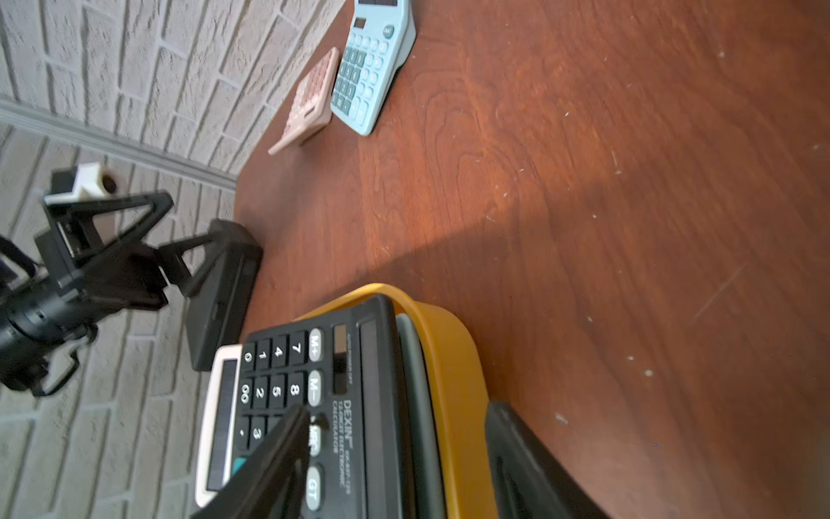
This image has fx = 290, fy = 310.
hand lined up w/ the black calculator at pixel <327, 363> to within 1.3 inches? Return JSON. -> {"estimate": false}
